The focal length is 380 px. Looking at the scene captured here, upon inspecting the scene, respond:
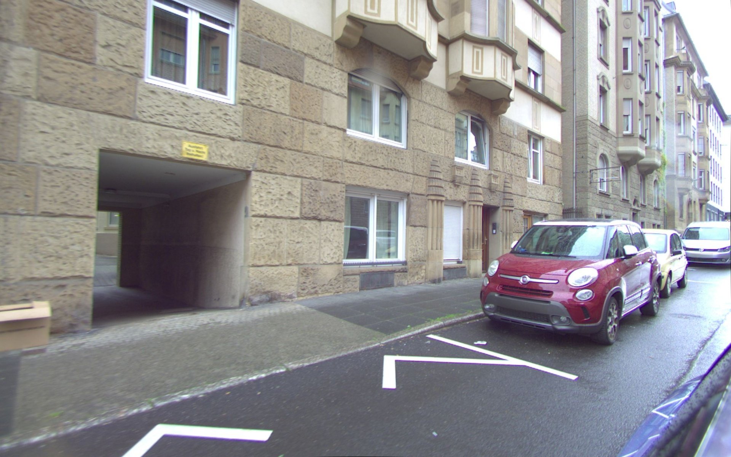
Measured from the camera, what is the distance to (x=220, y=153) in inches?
244

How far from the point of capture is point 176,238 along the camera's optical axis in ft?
32.8

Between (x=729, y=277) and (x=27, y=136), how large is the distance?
681 inches

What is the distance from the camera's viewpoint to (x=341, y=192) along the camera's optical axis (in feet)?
25.6

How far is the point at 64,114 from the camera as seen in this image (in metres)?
4.89

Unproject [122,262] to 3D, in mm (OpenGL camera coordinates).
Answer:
(-8358, -1297, -13252)

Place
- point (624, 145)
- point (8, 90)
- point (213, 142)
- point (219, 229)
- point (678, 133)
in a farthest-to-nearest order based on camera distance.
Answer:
point (678, 133)
point (624, 145)
point (219, 229)
point (213, 142)
point (8, 90)

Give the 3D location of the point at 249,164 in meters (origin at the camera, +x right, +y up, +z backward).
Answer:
(-1.92, 0.99, -6.54)

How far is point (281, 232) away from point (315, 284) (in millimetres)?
1232

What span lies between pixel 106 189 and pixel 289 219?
5.69m

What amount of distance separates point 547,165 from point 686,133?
84.9 feet

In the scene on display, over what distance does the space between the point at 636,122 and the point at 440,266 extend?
57.6 ft

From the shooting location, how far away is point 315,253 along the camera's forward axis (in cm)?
742

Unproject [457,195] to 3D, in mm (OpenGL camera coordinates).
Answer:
(2669, 774, -10481)

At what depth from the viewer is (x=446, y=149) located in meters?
10.2

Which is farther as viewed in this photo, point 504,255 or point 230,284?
point 230,284

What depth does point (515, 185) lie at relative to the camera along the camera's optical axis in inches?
500

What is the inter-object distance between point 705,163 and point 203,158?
48702 millimetres

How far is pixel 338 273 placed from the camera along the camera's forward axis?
776 cm

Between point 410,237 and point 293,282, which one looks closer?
point 293,282

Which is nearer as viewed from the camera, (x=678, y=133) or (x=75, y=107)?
(x=75, y=107)

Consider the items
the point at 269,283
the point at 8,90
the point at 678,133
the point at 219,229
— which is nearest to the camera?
the point at 8,90

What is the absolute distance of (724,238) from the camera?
15.0m
